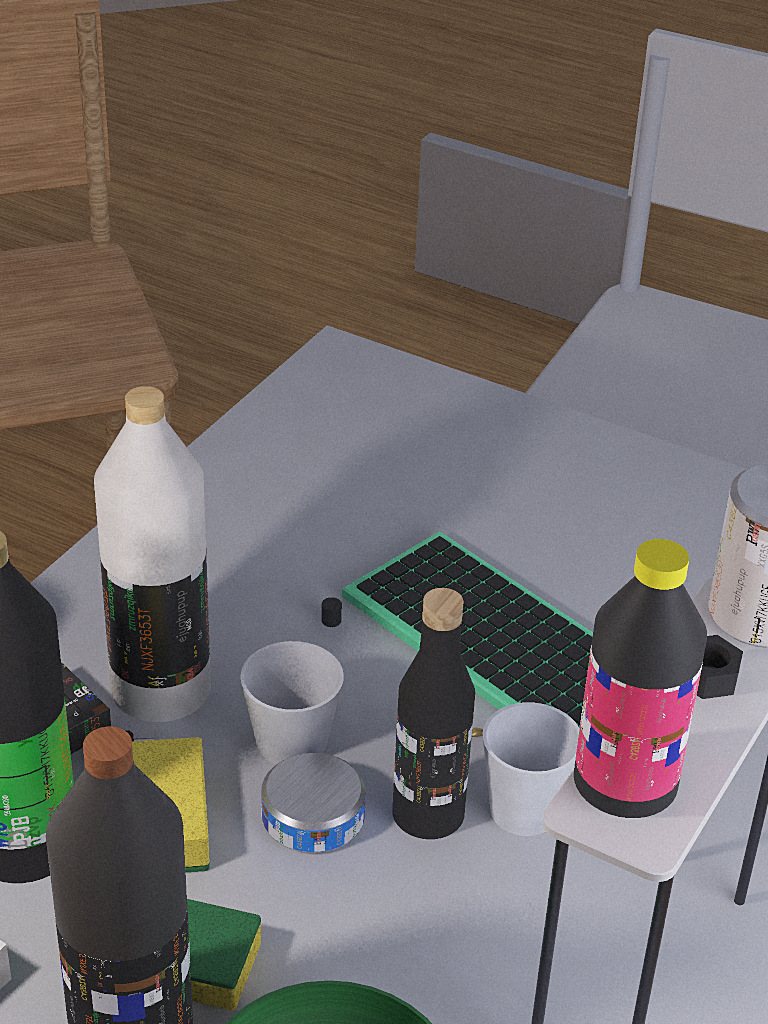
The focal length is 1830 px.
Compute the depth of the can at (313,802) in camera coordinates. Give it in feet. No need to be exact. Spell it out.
Five feet.

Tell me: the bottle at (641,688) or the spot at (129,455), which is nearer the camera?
The bottle at (641,688).

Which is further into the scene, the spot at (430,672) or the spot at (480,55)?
The spot at (480,55).

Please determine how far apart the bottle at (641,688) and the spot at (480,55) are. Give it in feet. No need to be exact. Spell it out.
Twelve feet.

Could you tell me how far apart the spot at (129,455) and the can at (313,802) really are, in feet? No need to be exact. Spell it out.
One foot.

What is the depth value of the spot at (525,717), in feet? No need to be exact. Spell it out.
Five feet.

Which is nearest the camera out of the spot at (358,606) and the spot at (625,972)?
The spot at (625,972).

